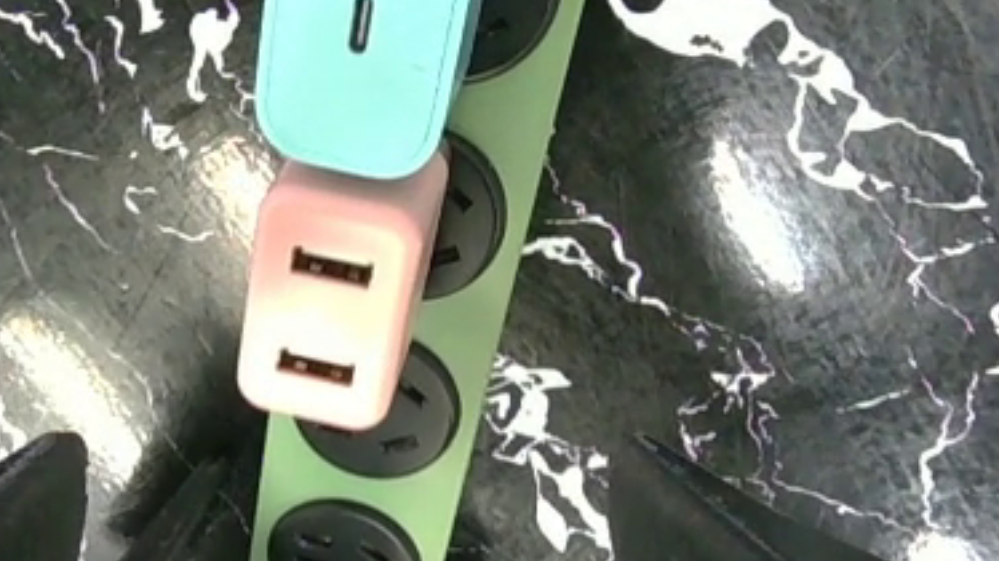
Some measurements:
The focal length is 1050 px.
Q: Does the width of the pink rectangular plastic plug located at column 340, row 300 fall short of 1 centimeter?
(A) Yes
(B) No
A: (B) No
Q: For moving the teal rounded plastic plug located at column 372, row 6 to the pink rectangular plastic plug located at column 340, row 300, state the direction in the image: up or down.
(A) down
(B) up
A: (A) down
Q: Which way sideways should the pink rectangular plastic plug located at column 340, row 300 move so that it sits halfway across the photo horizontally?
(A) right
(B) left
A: (A) right
